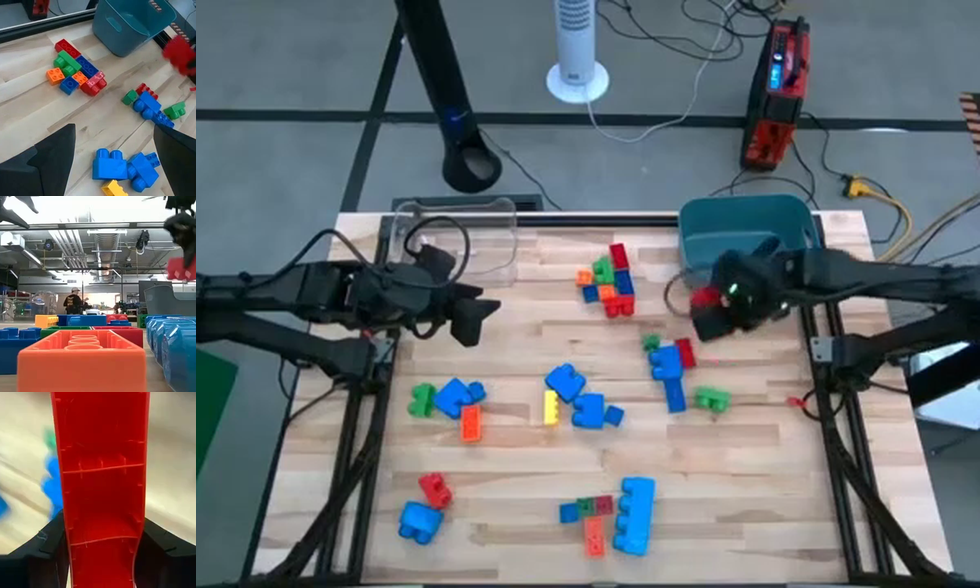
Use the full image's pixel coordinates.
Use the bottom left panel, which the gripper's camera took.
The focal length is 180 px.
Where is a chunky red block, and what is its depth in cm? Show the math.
Location: (100, 478)
Edge pixels: (62, 488), (145, 488)
Apparent size = 145 − 62 = 83 px
Physical size ≈ 3.5 cm
Distance = focal length × physical size / apparent size = 180 × 3.5 / 83 = 7.6 cm
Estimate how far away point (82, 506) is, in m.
0.08
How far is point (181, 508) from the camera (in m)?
0.23
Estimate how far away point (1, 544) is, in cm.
33.1
